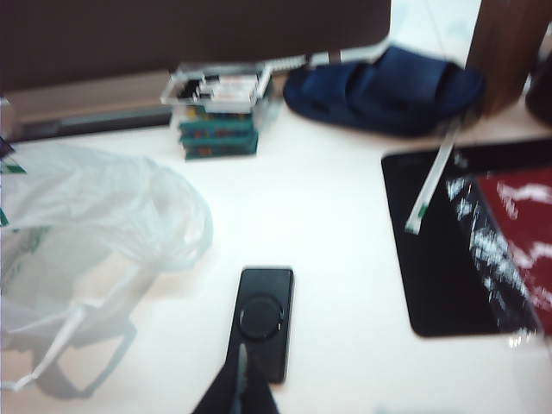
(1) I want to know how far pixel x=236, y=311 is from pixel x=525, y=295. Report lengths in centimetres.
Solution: Around 33.5 cm.
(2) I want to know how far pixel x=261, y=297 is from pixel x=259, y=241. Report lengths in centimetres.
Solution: Around 9.3 cm.
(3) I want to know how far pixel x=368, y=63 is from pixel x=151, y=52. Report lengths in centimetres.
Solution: Around 41.5 cm.
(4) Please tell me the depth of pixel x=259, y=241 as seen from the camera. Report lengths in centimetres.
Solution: Around 55.7 cm.
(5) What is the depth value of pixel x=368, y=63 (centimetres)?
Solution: Around 64.5 cm.
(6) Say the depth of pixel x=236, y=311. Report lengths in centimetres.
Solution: Around 48.3 cm.
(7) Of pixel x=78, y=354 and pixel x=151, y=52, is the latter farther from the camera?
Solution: Yes.
